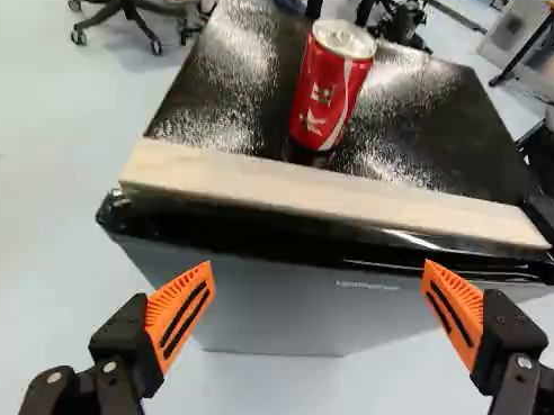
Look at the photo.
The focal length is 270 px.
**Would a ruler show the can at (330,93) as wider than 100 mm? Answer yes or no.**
no

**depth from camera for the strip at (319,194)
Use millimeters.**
The strip at (319,194) sits about 248 mm away.

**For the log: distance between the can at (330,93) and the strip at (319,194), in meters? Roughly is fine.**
They're about 0.09 m apart.

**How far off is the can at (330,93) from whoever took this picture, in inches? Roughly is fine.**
That's 9 in.

